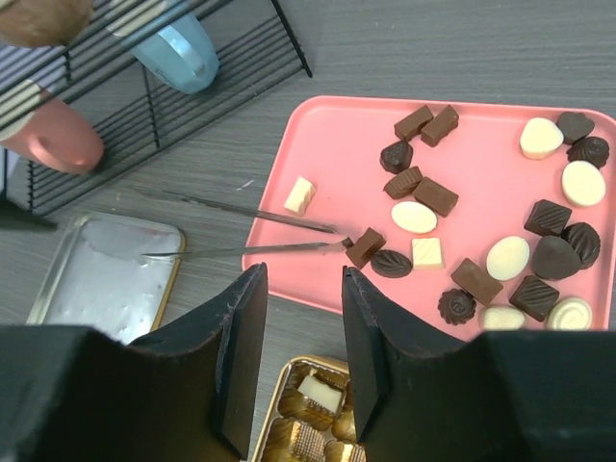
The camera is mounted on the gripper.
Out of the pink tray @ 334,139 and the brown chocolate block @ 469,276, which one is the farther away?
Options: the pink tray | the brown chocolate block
the pink tray
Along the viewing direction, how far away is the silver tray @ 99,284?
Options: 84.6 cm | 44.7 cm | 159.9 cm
44.7 cm
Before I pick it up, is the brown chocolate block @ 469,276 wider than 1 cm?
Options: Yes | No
Yes
